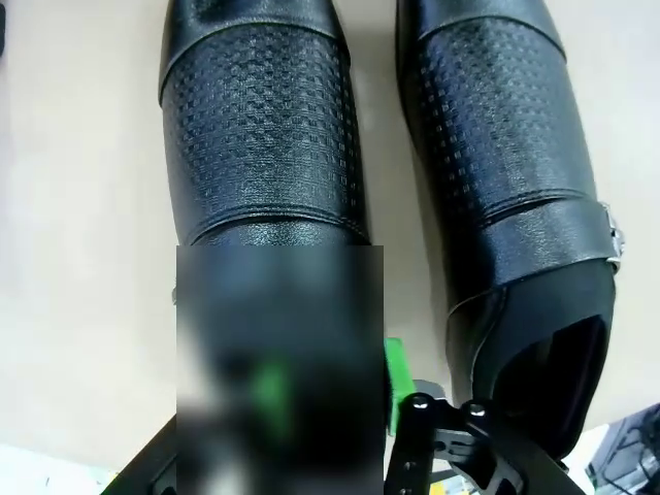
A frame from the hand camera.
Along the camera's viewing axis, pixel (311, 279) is 9 cm out.
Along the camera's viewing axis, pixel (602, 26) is 14 cm out.
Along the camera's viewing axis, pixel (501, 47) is 11 cm out.
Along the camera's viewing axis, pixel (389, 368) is 11 cm out.
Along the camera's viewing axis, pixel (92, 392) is 24 cm out.
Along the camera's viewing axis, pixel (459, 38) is 12 cm out.
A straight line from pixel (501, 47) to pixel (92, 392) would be 34 cm long.
